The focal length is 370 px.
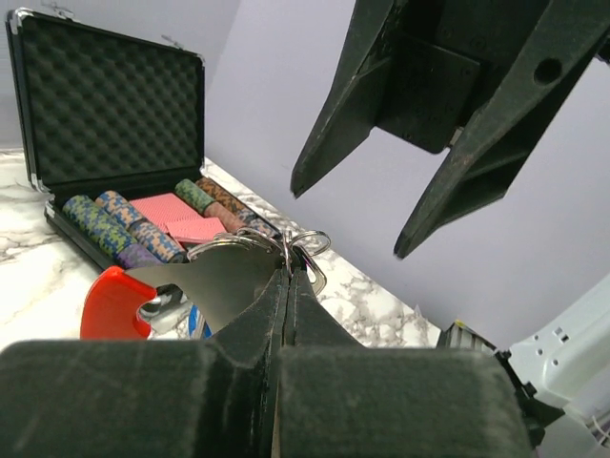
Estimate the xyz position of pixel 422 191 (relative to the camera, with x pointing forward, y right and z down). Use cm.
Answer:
(71.3, 22.0, -8.1)

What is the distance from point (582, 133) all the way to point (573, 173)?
63 millimetres

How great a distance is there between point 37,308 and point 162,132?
0.348 meters

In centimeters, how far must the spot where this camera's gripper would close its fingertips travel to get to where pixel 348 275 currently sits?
58.8

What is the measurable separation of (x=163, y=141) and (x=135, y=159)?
6.2 cm

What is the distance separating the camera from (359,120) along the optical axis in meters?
0.177

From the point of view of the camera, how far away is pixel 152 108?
59.4 centimetres

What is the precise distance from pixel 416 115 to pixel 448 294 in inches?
24.92

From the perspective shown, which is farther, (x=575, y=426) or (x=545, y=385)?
(x=575, y=426)

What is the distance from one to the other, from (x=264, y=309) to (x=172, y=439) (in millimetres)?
72

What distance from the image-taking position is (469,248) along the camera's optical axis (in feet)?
2.324

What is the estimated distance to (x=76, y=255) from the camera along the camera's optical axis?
0.460 m

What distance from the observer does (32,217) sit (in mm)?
476

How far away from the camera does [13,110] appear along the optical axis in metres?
0.550

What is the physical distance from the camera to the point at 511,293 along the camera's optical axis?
0.698 metres

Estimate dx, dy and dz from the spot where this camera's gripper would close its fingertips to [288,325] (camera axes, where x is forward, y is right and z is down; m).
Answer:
(-0.058, 0.002, 0.004)

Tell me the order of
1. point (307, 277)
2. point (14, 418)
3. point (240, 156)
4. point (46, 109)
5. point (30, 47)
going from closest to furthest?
point (14, 418)
point (307, 277)
point (30, 47)
point (46, 109)
point (240, 156)

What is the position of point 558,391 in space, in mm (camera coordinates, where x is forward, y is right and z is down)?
(390, 265, 167)

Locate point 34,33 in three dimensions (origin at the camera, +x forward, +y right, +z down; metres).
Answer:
(0.421, -0.311, -0.227)

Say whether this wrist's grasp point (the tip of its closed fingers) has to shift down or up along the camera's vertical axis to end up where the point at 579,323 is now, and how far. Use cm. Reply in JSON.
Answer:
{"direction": "down", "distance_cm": 7.5}

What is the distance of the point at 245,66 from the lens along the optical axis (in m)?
0.813

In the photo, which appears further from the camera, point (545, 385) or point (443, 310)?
point (443, 310)

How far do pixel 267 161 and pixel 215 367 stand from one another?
0.834 meters

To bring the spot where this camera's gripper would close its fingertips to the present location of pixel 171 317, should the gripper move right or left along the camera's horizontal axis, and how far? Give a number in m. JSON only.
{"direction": "left", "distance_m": 0.159}

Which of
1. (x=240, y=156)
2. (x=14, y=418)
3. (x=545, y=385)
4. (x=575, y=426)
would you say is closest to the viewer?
(x=14, y=418)

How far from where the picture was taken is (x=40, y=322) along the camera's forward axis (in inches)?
14.60

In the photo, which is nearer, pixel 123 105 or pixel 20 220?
pixel 20 220
